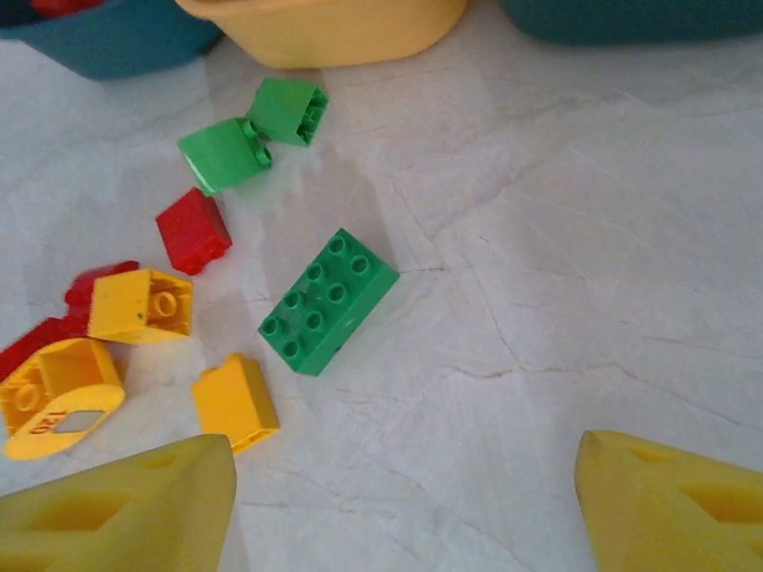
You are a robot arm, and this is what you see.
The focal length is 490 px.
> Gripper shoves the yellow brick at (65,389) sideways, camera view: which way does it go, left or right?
left
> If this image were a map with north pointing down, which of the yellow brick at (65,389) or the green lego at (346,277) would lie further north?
the yellow brick
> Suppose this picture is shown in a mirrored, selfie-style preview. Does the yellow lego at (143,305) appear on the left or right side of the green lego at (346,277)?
right
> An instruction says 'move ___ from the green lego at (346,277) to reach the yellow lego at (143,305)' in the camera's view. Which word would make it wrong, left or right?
right
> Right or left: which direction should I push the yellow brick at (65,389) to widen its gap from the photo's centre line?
left
